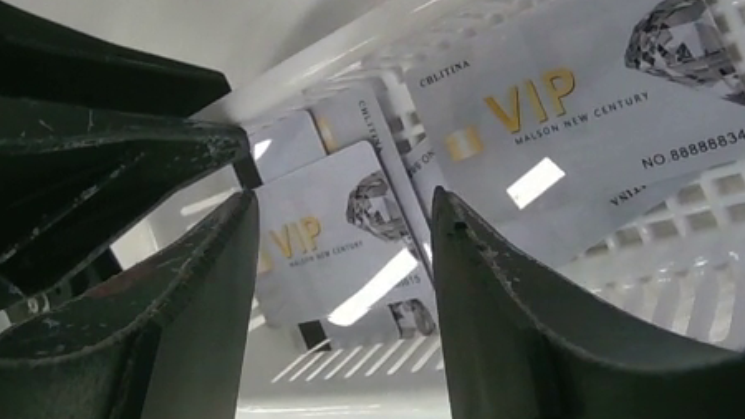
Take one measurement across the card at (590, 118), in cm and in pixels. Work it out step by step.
Actual span ≈ 5.9 cm
Endpoints: (538, 9), (635, 214)
Span in pixels = √((635 − 538)² + (214 − 9)²) = 227 px
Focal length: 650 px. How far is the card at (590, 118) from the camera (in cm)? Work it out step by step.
Distance from the camera = focal length × actual span / span in pixels = 650 × 5.9 / 227 = 16.9 cm
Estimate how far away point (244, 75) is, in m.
0.253
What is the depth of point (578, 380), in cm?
5.5
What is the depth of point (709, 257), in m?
0.161
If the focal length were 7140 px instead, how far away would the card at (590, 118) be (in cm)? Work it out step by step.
Distance from the camera = focal length × actual span / span in pixels = 7140 × 5.9 / 227 = 185.6 cm
